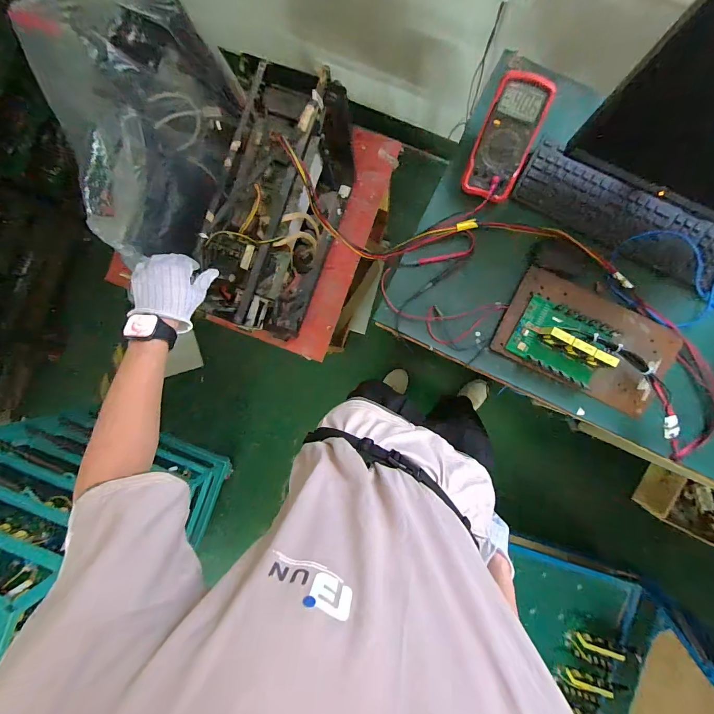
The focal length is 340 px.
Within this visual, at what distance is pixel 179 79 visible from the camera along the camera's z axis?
0.656m

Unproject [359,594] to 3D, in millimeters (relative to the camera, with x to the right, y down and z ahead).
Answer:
(2, 175, 253)

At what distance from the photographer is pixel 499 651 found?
26.8 cm

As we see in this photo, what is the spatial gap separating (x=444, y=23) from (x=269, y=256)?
0.990 metres

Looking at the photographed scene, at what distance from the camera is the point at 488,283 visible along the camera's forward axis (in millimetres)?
716

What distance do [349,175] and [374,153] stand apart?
0.283ft

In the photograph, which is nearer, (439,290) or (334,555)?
(334,555)

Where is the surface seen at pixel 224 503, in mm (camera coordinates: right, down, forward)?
(-568, 630, 1480)

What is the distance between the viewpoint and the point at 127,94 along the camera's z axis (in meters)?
0.564

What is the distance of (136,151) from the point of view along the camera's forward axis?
0.573 metres

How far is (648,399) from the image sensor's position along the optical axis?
69.2cm

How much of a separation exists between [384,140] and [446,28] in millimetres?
519

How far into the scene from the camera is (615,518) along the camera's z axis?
130.5cm

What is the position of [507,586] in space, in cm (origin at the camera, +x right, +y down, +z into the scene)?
(25.6, 38.9, 58.4)

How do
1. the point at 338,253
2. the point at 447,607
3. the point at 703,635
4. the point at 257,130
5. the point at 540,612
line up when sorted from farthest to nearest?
the point at 540,612
the point at 703,635
the point at 338,253
the point at 257,130
the point at 447,607

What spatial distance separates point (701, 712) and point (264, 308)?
1.456 metres

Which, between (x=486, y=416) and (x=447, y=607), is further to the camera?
(x=486, y=416)

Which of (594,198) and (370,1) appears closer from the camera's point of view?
(594,198)

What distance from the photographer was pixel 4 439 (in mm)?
1092

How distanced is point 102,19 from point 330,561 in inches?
31.20

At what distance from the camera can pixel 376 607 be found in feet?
0.814

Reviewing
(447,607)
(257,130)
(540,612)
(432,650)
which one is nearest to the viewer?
(432,650)

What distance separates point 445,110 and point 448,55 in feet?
0.536
